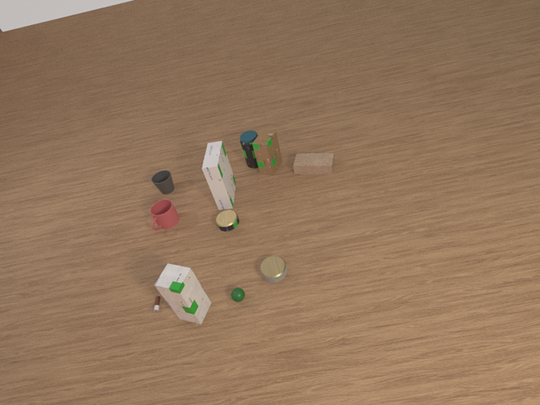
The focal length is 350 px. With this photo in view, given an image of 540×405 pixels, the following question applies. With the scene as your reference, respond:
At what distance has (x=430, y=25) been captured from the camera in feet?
7.472

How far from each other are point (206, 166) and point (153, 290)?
459 millimetres

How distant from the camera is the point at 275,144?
1.433 meters

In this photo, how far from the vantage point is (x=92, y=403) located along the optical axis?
0.924 m

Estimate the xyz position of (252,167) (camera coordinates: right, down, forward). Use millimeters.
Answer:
(-75, -155, 1516)

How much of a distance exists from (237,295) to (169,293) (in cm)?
20.3

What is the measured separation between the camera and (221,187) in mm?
1292

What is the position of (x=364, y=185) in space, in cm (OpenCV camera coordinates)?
(36.2, -6.3, 132.2)

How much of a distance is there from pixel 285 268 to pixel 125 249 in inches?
25.24

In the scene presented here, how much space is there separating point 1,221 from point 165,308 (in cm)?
106.8

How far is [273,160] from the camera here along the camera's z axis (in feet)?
4.711

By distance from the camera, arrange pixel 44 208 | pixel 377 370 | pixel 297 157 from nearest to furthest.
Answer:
pixel 377 370 → pixel 297 157 → pixel 44 208

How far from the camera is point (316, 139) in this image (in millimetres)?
1597

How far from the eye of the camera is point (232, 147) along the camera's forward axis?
1.678m

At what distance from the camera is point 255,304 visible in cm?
104.6

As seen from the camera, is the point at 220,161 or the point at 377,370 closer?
the point at 377,370

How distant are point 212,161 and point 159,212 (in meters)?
0.332

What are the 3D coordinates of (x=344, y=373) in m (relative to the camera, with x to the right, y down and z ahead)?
(0.186, 0.426, 0.862)

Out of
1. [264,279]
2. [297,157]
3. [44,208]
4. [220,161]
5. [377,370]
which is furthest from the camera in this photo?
[44,208]

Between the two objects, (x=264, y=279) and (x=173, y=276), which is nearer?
(x=173, y=276)

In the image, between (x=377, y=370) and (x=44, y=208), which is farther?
(x=44, y=208)

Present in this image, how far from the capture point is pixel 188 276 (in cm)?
94.3

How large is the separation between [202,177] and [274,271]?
0.656 m
